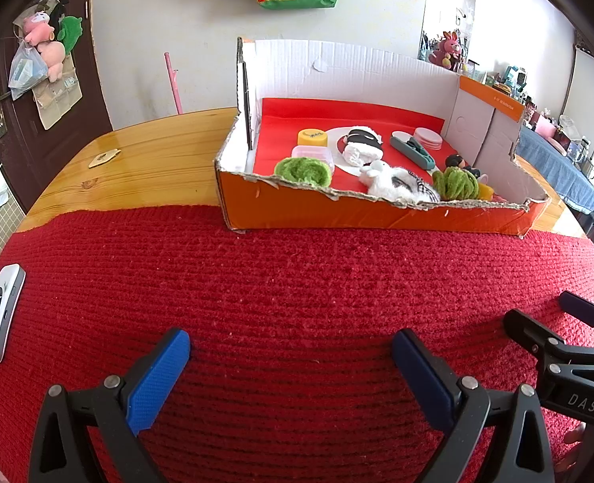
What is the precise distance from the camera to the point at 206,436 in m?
0.073

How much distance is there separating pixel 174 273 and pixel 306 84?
10.22 inches

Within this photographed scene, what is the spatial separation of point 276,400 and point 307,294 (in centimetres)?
5.6

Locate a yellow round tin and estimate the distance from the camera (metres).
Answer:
(313, 137), 0.221 metres

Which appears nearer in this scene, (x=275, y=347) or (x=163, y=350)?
(x=163, y=350)

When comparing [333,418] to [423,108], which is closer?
[333,418]

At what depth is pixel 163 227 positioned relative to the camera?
0.502 feet

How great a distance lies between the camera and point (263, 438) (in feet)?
0.248

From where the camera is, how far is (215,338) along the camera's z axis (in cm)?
10.4

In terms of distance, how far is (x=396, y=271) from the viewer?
13.4 centimetres

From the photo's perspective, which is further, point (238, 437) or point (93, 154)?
point (93, 154)

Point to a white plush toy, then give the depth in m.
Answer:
(394, 179), 0.169 m

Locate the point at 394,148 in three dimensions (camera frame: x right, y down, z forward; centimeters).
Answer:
(11.0, -10.7, 24.7)

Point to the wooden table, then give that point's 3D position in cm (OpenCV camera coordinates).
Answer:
(139,171), at (-17.0, -8.0, 21.8)

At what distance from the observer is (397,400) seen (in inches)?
3.41

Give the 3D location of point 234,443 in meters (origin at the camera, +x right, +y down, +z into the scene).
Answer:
(-0.026, 0.083, 0.073)

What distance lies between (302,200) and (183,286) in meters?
0.080

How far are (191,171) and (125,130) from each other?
277 mm

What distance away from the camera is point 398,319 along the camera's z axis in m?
0.113

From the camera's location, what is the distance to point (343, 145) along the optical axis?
23.6cm
